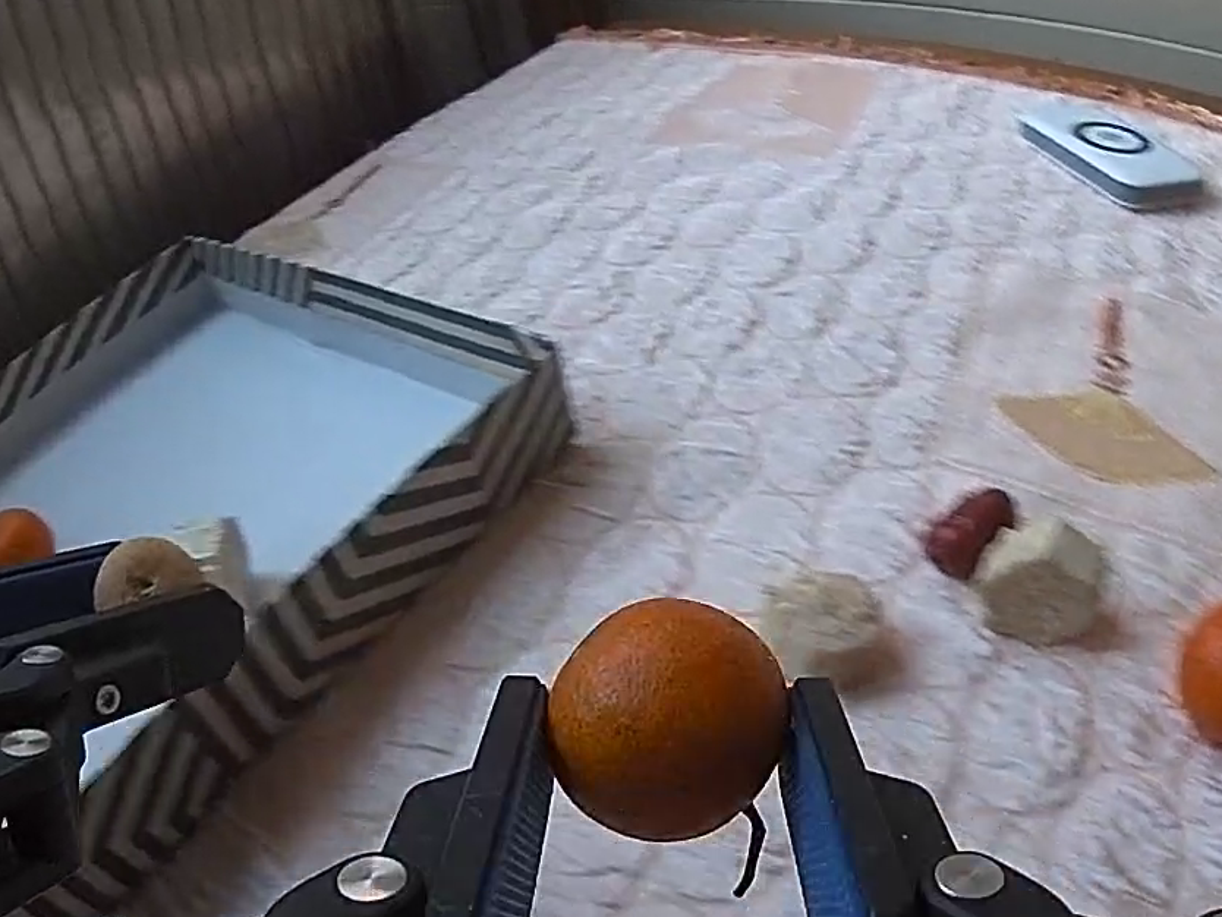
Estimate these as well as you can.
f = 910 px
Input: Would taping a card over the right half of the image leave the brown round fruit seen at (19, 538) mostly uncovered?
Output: yes
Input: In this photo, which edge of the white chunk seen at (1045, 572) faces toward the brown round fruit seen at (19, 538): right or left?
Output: left
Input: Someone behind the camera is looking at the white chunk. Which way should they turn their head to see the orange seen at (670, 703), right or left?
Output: left
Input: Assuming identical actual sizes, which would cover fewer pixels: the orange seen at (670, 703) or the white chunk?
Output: the white chunk
